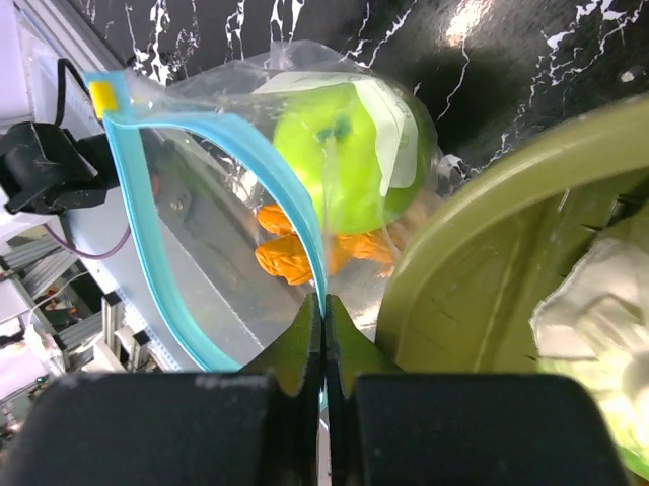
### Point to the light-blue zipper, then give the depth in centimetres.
[153, 223], 19.7 centimeters

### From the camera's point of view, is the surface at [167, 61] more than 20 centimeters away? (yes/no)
Yes.

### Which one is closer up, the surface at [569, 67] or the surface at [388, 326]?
The surface at [388, 326].

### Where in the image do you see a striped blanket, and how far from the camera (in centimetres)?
No striped blanket in this image.

